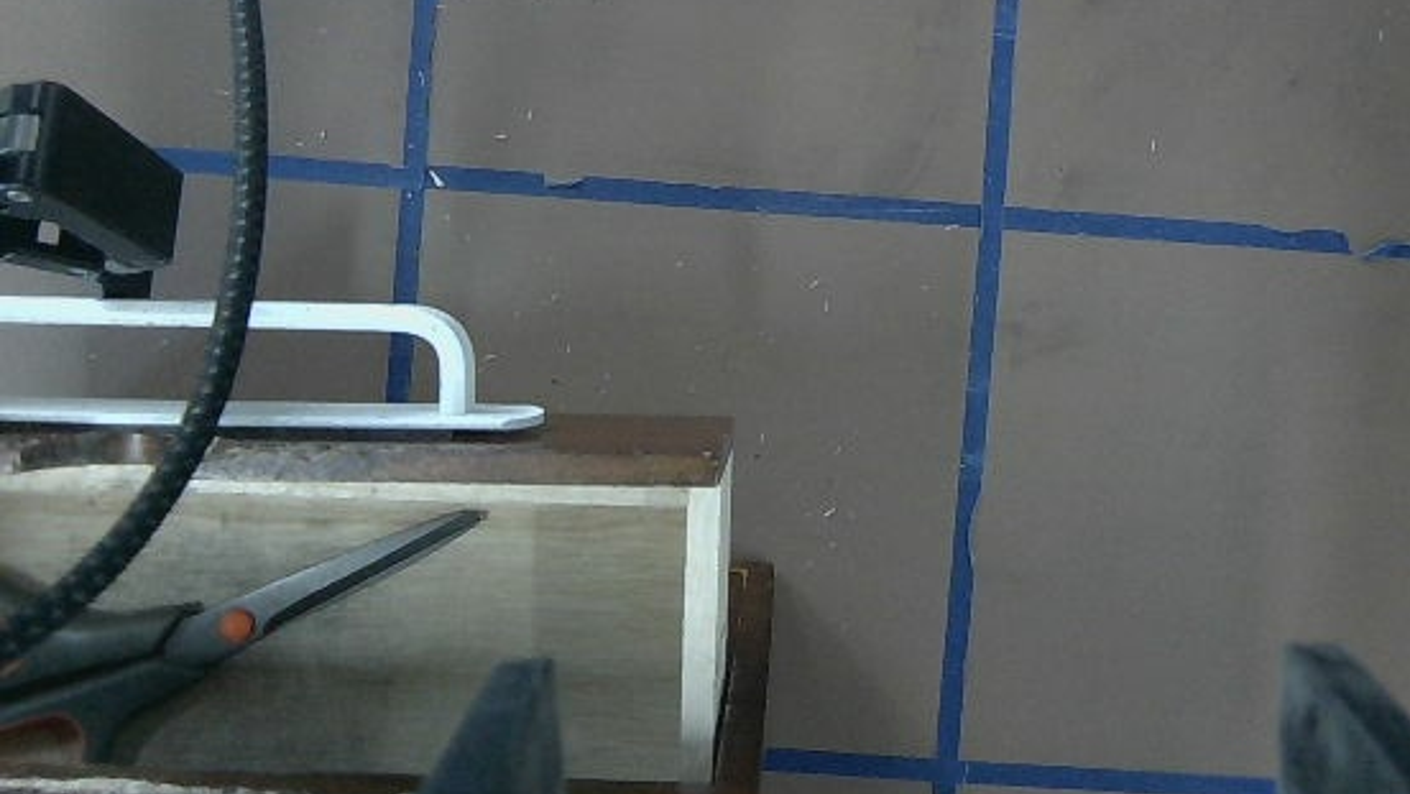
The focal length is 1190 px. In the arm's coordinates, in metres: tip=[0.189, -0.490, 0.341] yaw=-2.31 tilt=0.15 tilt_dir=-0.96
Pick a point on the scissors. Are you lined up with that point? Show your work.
Scissors: at (111, 665)
Going straight down, the gripper lands at: (834, 421)
Offset right in the picture ≈ -0.223 m
Offset up in the picture ≈ -0.055 m
Picture right, in the arm's axes = (cos(yaw), sin(yaw)) = (cos(-2.31), sin(-2.31)) = (-0.674, -0.739)
Picture up, in the arm's axes = (-sin(yaw), cos(yaw)) = (0.739, -0.674)
Move = offset right × picture right + offset up × picture up = -0.223 × (-0.674, -0.739) + (-0.055) × (0.739, -0.674) = (0.110, 0.202) m
New position = tip + move = (0.189, -0.490) + (0.110, 0.202) = (0.299, -0.288) m
Distance to move = √(0.110² + 0.202²) = 0.230 m
Lined up (within 0.02 m)? 0.230 ≥ 0.02, so no
